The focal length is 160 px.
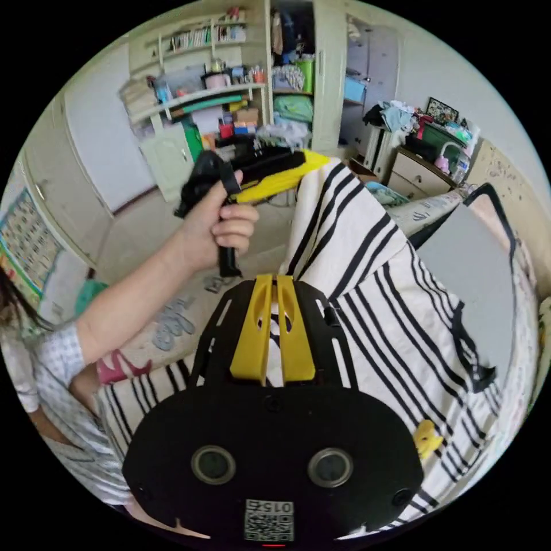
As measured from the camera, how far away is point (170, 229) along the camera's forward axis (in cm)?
111.2

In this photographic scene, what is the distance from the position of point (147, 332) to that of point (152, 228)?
1.435 m

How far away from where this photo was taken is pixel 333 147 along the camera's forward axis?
149.7 cm

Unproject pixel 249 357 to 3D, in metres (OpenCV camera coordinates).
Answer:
(-0.012, 0.033, 0.064)

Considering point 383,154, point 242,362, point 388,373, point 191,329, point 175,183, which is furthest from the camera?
point 175,183

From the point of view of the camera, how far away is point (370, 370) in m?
0.162

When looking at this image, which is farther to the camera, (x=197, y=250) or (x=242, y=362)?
(x=197, y=250)

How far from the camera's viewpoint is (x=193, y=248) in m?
0.182

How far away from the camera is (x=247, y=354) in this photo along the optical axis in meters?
0.066

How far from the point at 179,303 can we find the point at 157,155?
1564 mm

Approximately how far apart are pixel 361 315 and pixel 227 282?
0.682 ft

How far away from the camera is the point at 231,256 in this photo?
0.191 metres

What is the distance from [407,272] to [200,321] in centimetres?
33.9

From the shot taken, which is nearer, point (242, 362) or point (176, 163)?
point (242, 362)

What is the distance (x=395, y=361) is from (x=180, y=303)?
33.2cm

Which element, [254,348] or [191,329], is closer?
[254,348]

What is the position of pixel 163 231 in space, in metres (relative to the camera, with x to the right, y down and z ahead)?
(-0.943, -0.408, 1.115)

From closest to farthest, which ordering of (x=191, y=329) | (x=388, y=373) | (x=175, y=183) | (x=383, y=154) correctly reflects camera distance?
(x=388, y=373), (x=191, y=329), (x=383, y=154), (x=175, y=183)

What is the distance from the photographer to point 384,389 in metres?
0.146

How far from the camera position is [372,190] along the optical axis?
2.437ft

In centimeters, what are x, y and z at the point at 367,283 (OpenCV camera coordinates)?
(13.6, 0.5, 22.2)

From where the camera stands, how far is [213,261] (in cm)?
19.9

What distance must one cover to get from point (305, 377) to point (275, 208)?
4.033 ft
